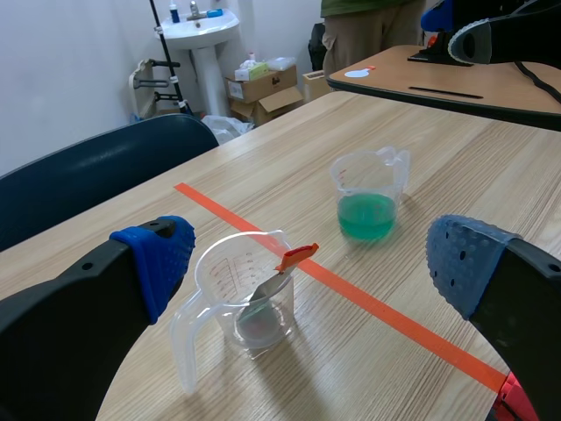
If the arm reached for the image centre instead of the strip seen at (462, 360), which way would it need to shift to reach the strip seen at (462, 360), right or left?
right
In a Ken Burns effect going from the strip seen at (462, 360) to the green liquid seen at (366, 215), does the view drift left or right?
left
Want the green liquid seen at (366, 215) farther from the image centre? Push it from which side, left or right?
left
